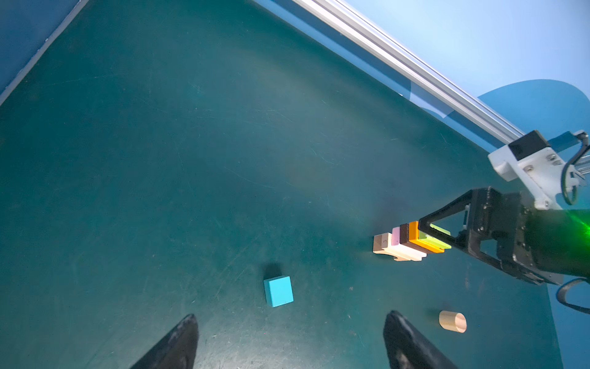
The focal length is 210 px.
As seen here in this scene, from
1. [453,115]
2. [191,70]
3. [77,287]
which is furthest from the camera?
[453,115]

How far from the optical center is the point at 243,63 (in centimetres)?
36.4

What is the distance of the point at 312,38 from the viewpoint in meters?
0.444

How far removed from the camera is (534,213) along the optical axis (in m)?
0.199

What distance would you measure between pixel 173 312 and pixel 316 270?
0.195 metres

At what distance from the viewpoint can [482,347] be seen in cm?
41.7

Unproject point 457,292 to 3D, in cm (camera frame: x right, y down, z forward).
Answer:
(34.6, 17.3, 42.8)

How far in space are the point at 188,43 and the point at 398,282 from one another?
1.712 ft

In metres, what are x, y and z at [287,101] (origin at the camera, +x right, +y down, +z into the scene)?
(-0.007, -0.174, 0.380)

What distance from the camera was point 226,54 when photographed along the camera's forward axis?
0.356 metres

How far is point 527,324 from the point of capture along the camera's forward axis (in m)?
0.488

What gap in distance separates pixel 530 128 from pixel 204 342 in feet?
2.786

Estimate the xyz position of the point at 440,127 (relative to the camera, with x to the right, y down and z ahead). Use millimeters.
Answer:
(397, -185, 548)

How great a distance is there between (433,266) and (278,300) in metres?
0.344

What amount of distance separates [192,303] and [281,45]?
445 millimetres

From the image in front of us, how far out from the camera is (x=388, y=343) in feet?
0.287

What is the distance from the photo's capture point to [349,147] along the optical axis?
41.2cm

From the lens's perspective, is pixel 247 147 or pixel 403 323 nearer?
pixel 403 323

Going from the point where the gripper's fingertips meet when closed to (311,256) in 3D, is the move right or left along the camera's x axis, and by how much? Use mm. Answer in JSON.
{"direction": "right", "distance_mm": 33}

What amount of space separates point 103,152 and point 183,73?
157 millimetres

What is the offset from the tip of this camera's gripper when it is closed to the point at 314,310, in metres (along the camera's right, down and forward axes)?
(0.036, 0.098, 0.213)

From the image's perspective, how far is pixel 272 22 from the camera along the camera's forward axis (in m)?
0.413

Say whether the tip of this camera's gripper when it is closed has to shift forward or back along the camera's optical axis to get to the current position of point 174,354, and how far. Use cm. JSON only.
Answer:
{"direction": "back", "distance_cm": 2.3}

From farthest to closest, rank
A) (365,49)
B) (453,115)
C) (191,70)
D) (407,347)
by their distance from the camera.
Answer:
(453,115) > (365,49) > (191,70) > (407,347)

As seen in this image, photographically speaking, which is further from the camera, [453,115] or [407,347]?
[453,115]

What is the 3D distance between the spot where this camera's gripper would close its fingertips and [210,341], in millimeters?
212

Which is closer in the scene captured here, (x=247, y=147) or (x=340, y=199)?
(x=247, y=147)
